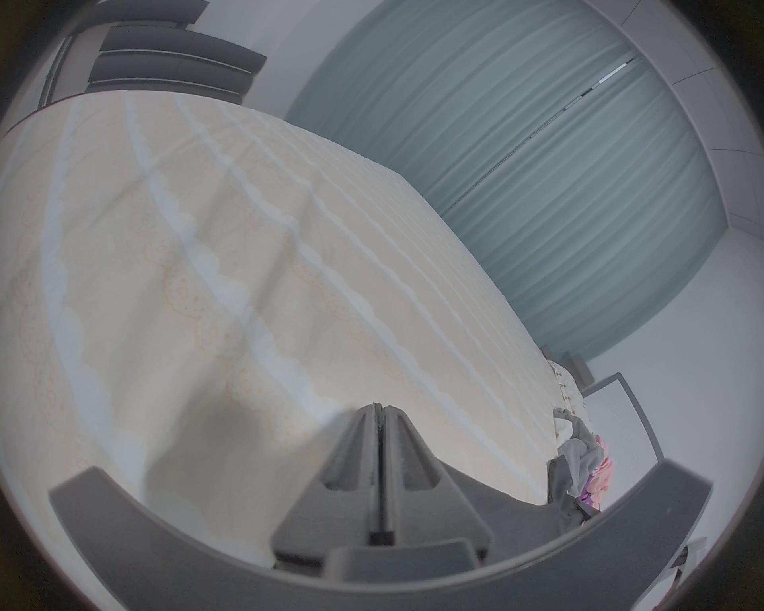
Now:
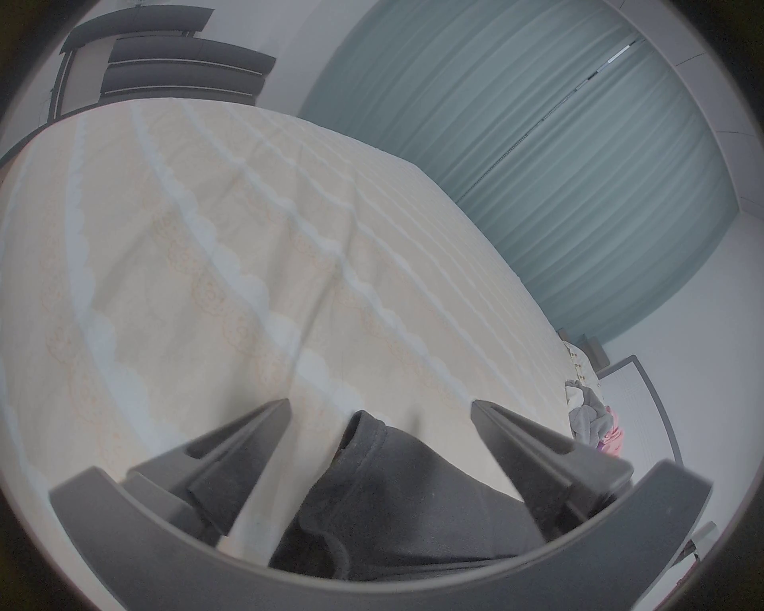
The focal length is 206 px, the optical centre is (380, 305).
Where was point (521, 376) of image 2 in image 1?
[512, 429]
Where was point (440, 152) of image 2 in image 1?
[428, 162]
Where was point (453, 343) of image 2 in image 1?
[427, 422]
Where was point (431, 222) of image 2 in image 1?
[411, 238]
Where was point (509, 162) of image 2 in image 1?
[498, 175]
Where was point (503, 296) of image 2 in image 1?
[492, 324]
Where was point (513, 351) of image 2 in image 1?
[503, 397]
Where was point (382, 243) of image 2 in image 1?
[333, 273]
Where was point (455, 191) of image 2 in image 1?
[441, 203]
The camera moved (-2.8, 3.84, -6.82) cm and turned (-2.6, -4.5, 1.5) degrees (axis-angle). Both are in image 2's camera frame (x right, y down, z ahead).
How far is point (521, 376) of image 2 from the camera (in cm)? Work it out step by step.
Same point in image 1: (512, 429)
Lens distortion: too large to triangulate
Estimated depth ≈ 28.4 cm
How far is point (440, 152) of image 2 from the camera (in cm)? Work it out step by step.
Same point in image 1: (428, 162)
Lens distortion: too large to triangulate
Estimated depth ≈ 117.2 cm
